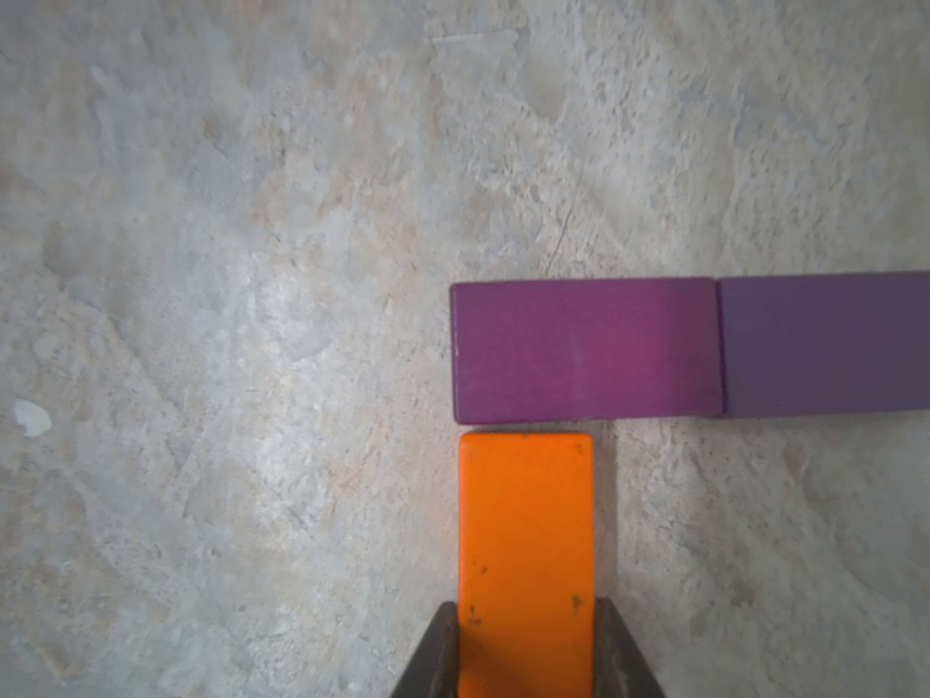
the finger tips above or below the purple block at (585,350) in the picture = below
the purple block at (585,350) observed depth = 0.093 meters
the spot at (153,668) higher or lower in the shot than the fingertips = lower
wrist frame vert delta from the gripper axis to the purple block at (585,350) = 0.053 meters up
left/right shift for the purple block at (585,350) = 0.014 meters to the right
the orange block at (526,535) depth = 0.086 meters
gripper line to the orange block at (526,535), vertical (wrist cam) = 0.023 meters up
